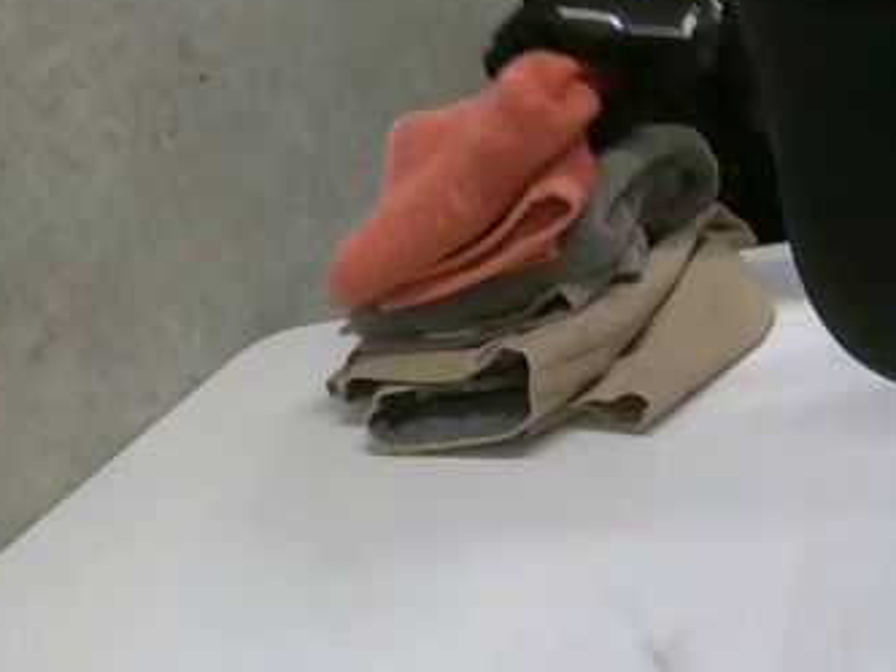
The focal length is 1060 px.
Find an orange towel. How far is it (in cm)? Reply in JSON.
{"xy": [489, 171], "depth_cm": 59.6}
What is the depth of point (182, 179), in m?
0.967
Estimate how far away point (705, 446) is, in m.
0.519
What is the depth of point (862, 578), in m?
0.393
